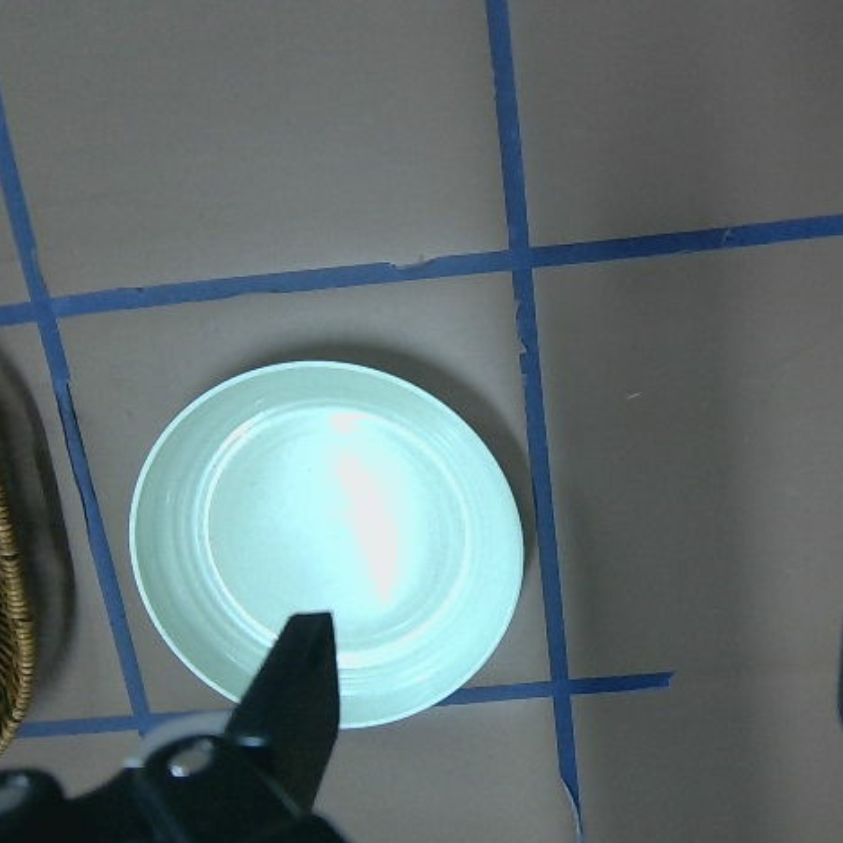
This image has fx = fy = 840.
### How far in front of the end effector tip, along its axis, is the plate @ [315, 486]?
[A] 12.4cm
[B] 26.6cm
[B] 26.6cm

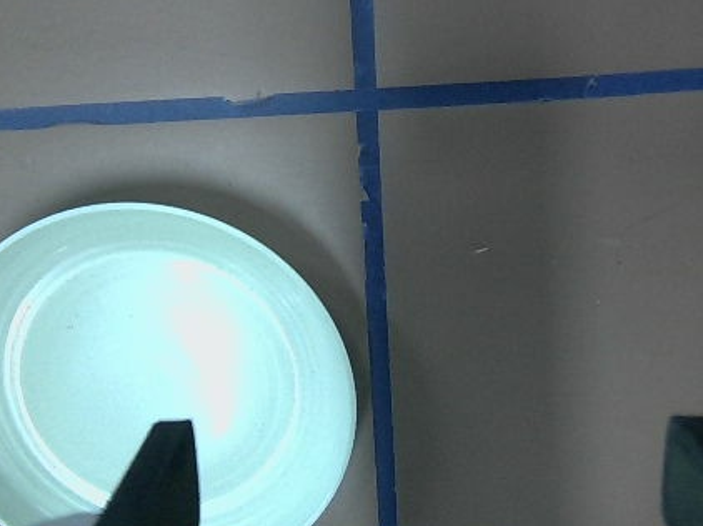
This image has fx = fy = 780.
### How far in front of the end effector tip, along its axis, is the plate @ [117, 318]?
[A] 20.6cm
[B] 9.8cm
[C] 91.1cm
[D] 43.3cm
[A] 20.6cm

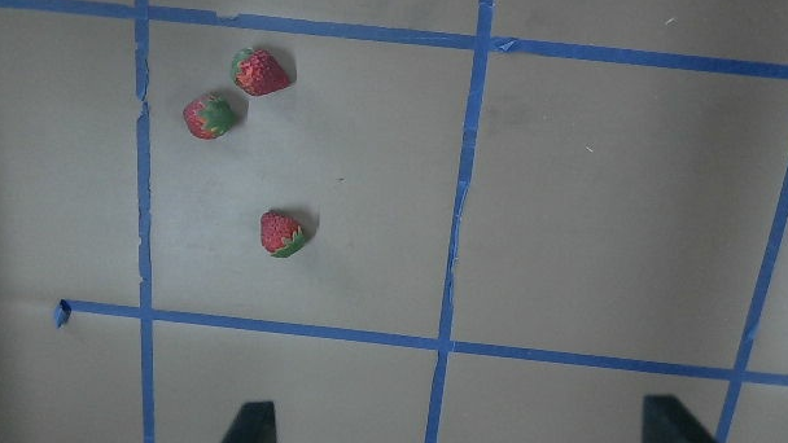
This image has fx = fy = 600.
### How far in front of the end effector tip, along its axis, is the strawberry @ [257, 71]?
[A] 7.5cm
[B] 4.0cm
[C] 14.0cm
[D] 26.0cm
[D] 26.0cm

